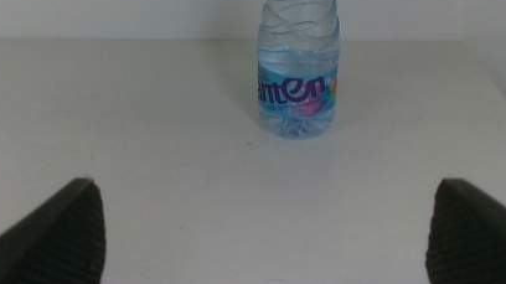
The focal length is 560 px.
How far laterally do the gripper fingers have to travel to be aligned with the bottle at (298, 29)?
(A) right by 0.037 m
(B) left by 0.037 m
(A)
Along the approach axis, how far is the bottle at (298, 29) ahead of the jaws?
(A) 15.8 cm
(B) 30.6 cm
(B)
